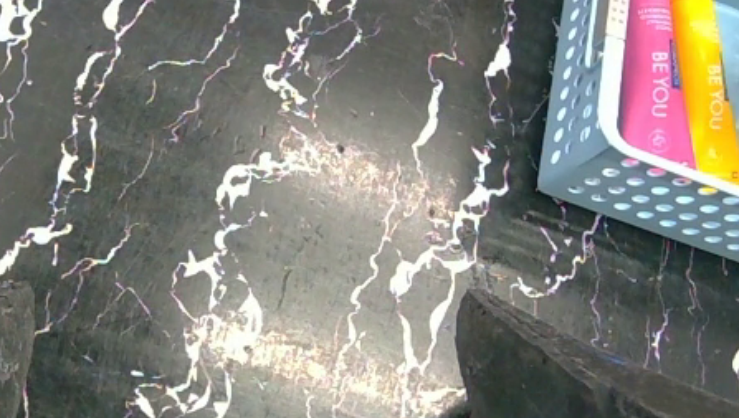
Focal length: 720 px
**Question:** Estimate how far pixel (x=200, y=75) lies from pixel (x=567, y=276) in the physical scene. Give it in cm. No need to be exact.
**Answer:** 24 centimetres

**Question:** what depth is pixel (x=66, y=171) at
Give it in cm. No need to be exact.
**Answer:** 36 centimetres

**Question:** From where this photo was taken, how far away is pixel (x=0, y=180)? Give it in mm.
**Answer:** 348 millimetres

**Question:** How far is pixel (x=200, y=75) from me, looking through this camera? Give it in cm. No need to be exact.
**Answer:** 40 centimetres

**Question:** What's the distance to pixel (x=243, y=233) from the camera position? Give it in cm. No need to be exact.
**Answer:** 38 centimetres

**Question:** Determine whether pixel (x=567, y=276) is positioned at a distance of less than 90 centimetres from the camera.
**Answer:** Yes

